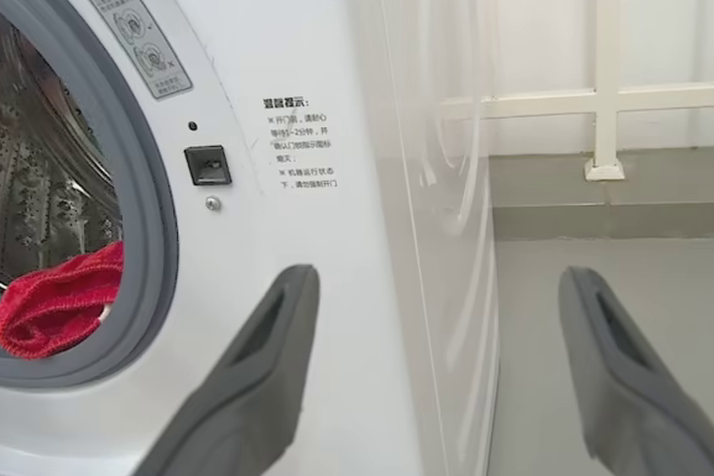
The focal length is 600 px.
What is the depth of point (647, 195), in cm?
101.0
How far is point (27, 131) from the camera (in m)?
0.66
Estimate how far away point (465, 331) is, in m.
0.50
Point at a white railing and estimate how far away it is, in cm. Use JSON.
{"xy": [609, 100], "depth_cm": 103.5}
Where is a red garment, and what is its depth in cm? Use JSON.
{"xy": [53, 304], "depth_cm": 40.8}
